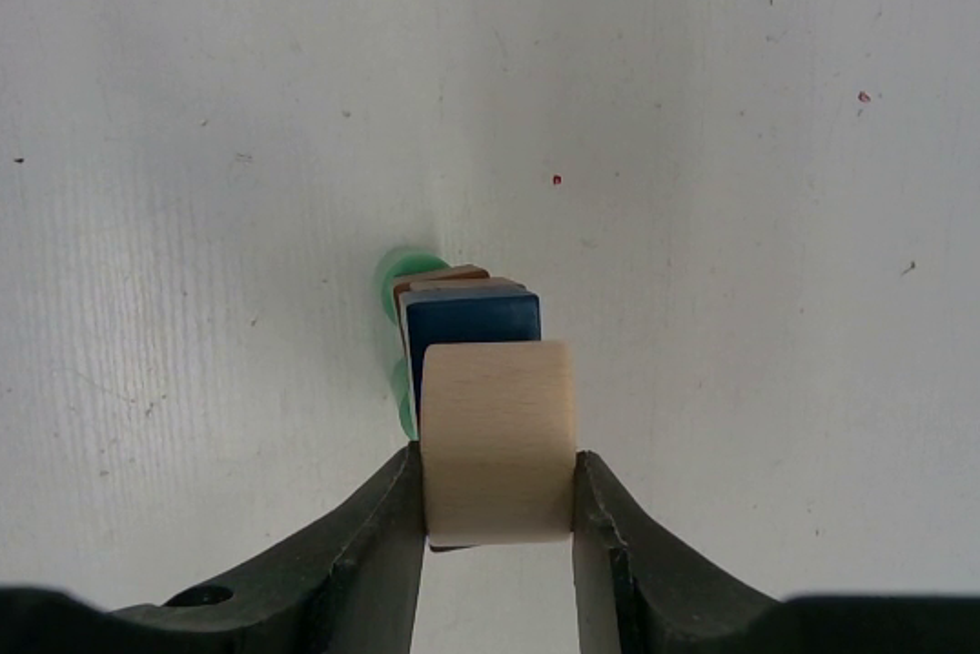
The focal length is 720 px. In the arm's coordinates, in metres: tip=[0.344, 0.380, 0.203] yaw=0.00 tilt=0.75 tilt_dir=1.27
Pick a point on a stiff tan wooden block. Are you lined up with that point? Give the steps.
Stiff tan wooden block: at (498, 441)
Going straight down, the gripper lands at: (502, 463)
Error right in the image ≈ -0.003 m
Error up in the image ≈ 0.007 m
Image right, in the arm's axes = (cos(yaw), sin(yaw)) = (cos(0.00), sin(0.00)) = (1.000, 0.000)
Image up, in the arm's axes = (-sin(yaw), cos(yaw)) = (0.000, 1.000)
Move = error right × image right + error up × image up = -0.003 × (1.000, 0.000) + 0.007 × (0.000, 1.000) = (-0.003, 0.007) m
New position = tip + move = (0.344, 0.380) + (-0.003, 0.007) = (0.341, 0.387) m
Length of the move = √((-0.003)² + 0.007²) = 0.008 m
Lined up (within 0.02 m)? 0.008 < 0.02, so yes
